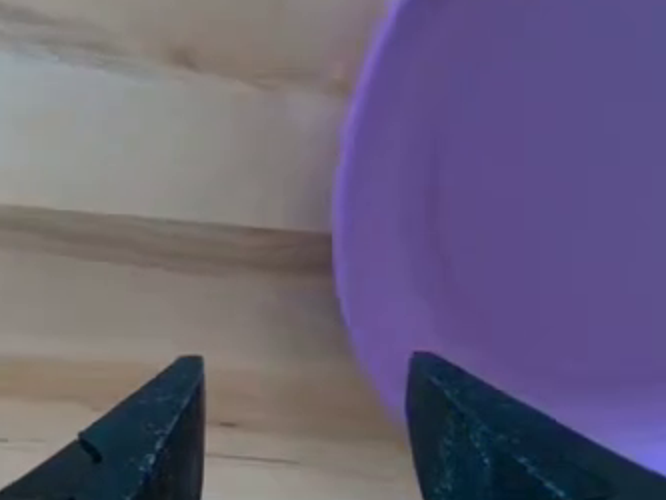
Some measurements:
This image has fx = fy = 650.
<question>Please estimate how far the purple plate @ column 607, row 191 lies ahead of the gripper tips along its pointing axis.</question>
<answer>That'd be 82 mm.</answer>
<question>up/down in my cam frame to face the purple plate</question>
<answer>Shift up.</answer>
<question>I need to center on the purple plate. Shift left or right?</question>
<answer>For the purple plate, it's right.</answer>
